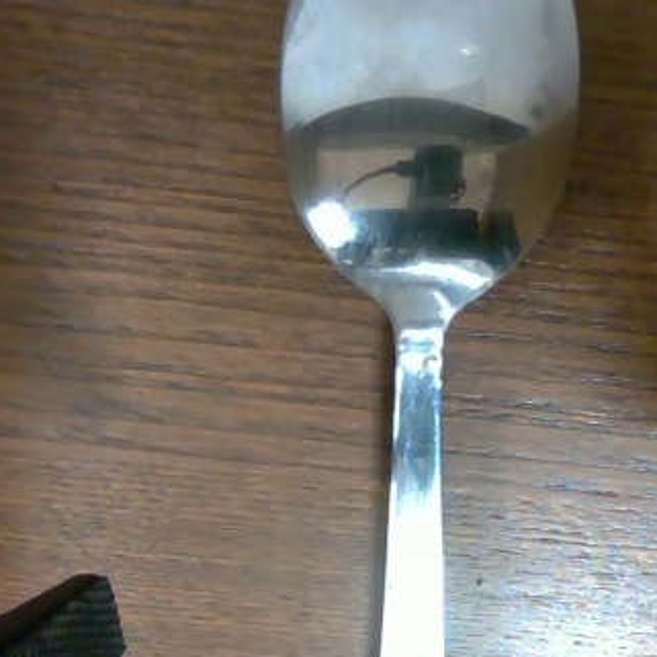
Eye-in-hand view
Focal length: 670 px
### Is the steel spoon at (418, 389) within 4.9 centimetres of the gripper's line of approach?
yes

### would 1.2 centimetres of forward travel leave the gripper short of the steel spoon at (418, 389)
yes

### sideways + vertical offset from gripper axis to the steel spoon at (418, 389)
left by 0.2 centimetres and up by 2.1 centimetres

